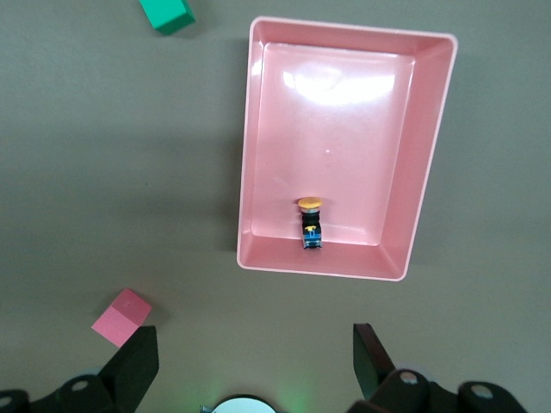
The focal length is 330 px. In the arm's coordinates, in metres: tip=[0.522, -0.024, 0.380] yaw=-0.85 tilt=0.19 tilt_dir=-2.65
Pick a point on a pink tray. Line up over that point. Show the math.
Pink tray: at (345, 99)
Spot straight below the gripper: (278, 174)
Error right in the picture ≈ 0.102 m
Error up in the picture ≈ 0.113 m
Picture right, in the arm's axes = (cos(yaw), sin(yaw)) = (cos(-0.85), sin(-0.85)) = (0.660, -0.751)
Picture up, in the arm's axes = (-sin(yaw), cos(yaw)) = (0.751, 0.660)
Move = error right × picture right + error up × picture up = 0.102 × (0.660, -0.751) + 0.113 × (0.751, 0.660) = (0.152, -0.002) m
New position = tip + move = (0.522, -0.024) + (0.152, -0.002) = (0.674, -0.026) m
Distance to move = √(0.152² + (-0.002)²) = 0.152 m
Lined up already (within 0.02 m)? 0.152 ≥ 0.02, so no
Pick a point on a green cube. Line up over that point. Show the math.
Green cube: at (169, 16)
Spot straight below the gripper: (278, 174)
Error right in the picture ≈ -0.136 m
Error up in the picture ≈ 0.217 m
Picture right, in the arm's axes = (cos(yaw), sin(yaw)) = (cos(-0.85), sin(-0.85)) = (0.660, -0.751)
Picture up, in the arm's axes = (-sin(yaw), cos(yaw)) = (0.751, 0.660)
Move = error right × picture right + error up × picture up = -0.136 × (0.660, -0.751) + 0.217 × (0.751, 0.660) = (0.073, 0.245) m
New position = tip + move = (0.522, -0.024) + (0.073, 0.245) = (0.595, 0.221) m
Distance to move = √(0.073² + 0.245²) = 0.256 m
Lined up already (within 0.02 m)? 0.256 ≥ 0.02, so no
